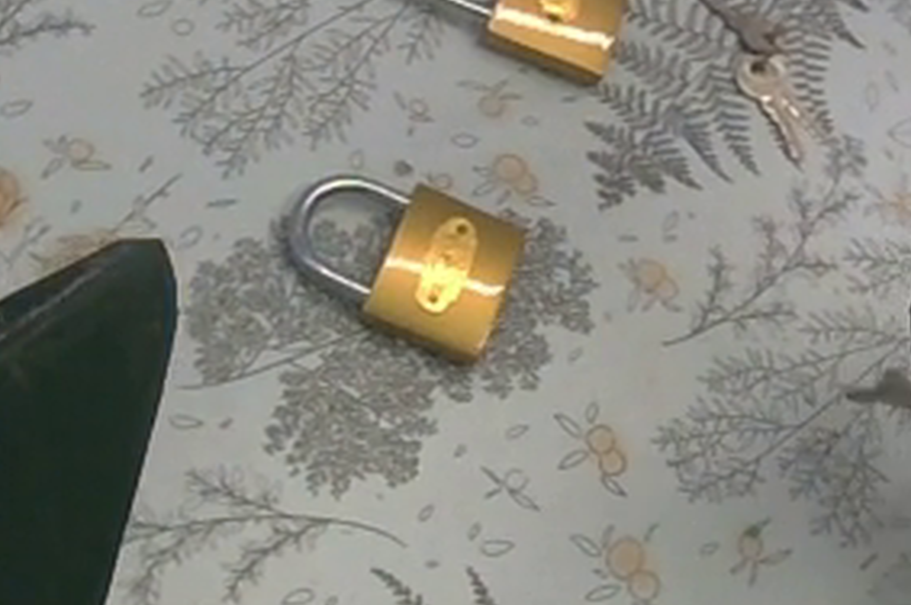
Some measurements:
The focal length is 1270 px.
Operator: From which side of the photo should a sideways-moving cover start so that the key located at [758, 75] stays visible longer than the brass padlock located at [436, 294], right or left?
Robot: left
Operator: Scanning the image from left to right, is the brass padlock located at [436, 294] passed before the key located at [758, 75]?
Robot: yes
Operator: In top-left-origin pixel coordinates, would checking whether the y of the brass padlock located at [436, 294] is below the y of the key located at [758, 75] numerically return true?
Robot: no
